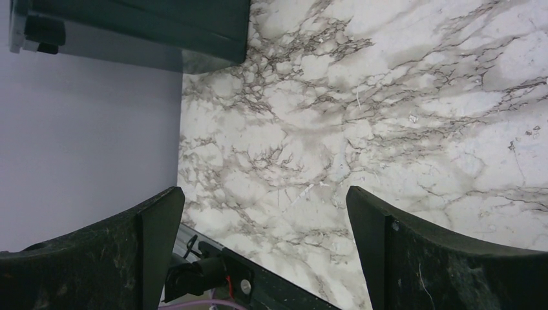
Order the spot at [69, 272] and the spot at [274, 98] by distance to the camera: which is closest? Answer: spot at [69, 272]
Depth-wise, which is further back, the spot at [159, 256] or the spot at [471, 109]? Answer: spot at [471, 109]
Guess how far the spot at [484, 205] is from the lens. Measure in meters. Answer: 0.286
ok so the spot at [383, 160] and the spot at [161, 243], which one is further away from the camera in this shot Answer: spot at [383, 160]
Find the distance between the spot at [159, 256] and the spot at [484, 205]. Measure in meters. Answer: 0.313
